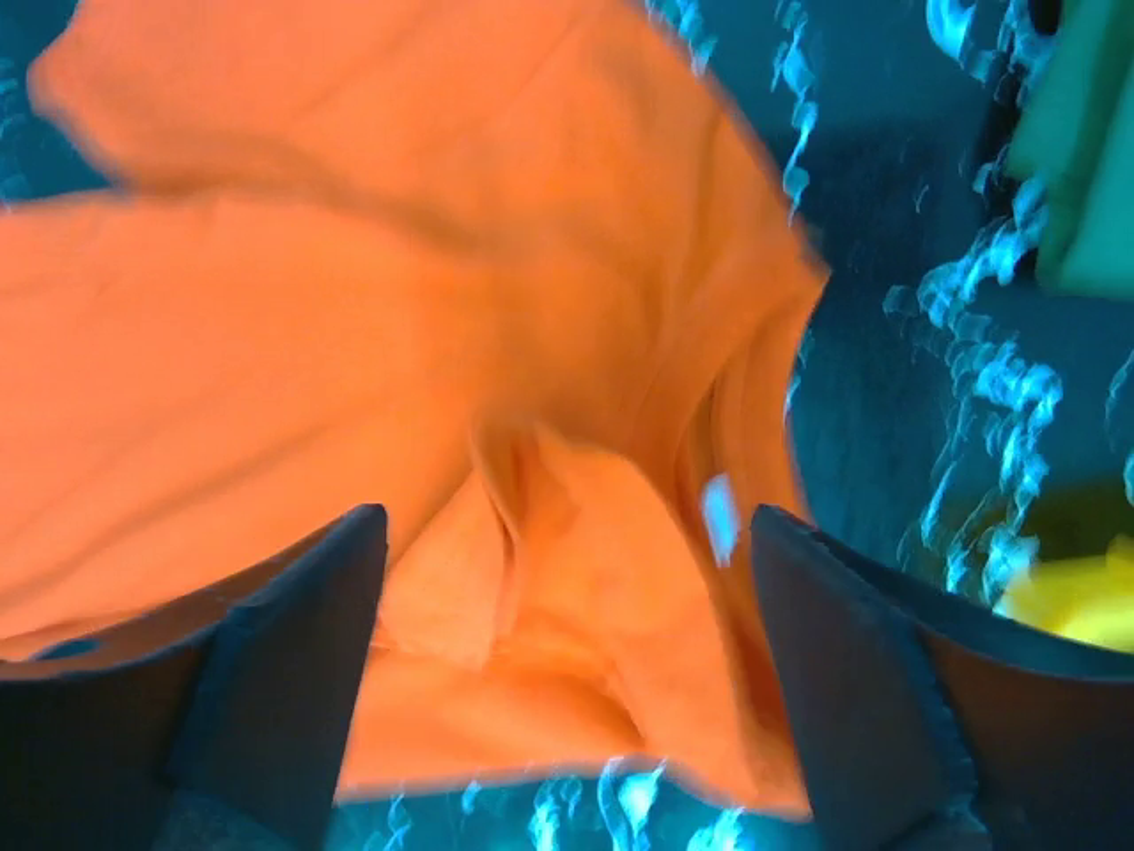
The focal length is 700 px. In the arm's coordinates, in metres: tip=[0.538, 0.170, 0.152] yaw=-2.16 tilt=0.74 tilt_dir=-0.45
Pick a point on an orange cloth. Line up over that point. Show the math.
Orange cloth: pixel (454, 265)
Where the gripper would land: (612, 434)
Gap right in the picture ≈ -0.062 m
Gap up in the picture ≈ 0.068 m
Picture right, in the arm's axes = (cos(yaw), sin(yaw)) = (cos(-2.16), sin(-2.16)) = (-0.556, -0.831)
Picture up, in the arm's axes = (-sin(yaw), cos(yaw)) = (0.831, -0.556)
Move = gap right × picture right + gap up × picture up = -0.062 × (-0.556, -0.831) + 0.068 × (0.831, -0.556) = (0.091, 0.014) m
New position = tip + move = (0.538, 0.170) + (0.091, 0.014) = (0.629, 0.184) m
Distance to move = √(0.091² + 0.014²) = 0.092 m
Lined up already (within 0.02 m)? 0.092 ≥ 0.02, so no
